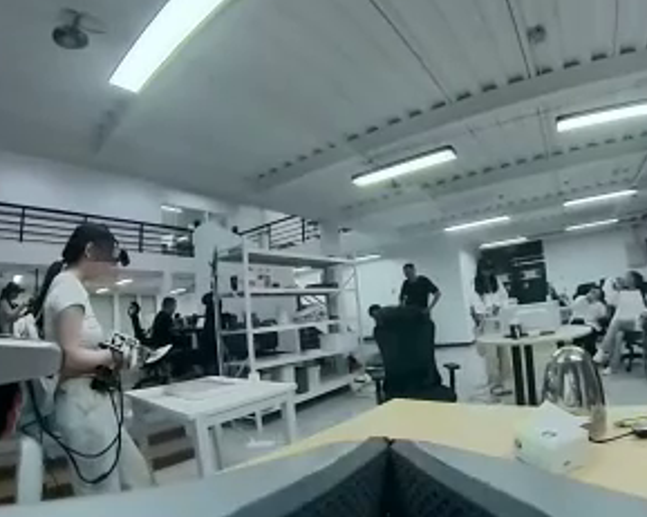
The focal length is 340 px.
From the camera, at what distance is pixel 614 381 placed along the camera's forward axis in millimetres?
2548

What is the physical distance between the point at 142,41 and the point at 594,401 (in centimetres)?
228.2

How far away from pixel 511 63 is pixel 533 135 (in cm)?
136.3

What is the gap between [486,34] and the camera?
188.5cm

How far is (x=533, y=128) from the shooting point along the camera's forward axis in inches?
118.26

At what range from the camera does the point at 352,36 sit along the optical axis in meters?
2.019

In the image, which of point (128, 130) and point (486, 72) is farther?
point (128, 130)

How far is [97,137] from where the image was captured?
2.860 m

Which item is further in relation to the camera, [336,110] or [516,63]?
[336,110]

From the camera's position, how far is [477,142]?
3369 mm

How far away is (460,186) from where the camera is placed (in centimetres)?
433.6

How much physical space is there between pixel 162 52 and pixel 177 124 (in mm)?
1389

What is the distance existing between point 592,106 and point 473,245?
272.0cm

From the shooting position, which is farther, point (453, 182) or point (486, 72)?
point (453, 182)

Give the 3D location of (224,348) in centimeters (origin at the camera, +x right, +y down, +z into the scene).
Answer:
(-116.4, 102.6, 387.6)

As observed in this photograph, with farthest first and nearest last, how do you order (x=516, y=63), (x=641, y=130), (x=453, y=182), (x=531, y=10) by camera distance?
(x=453, y=182)
(x=641, y=130)
(x=516, y=63)
(x=531, y=10)

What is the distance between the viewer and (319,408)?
3702 mm

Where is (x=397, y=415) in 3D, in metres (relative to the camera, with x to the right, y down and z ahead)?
(0.226, 0.510, 1.006)

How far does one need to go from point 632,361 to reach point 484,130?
10.958ft

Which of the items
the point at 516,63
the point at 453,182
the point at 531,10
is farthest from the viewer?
the point at 453,182

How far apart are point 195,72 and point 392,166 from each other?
192.2cm

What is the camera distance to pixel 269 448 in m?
2.635

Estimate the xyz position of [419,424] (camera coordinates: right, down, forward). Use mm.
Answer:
(270, 490, 894)
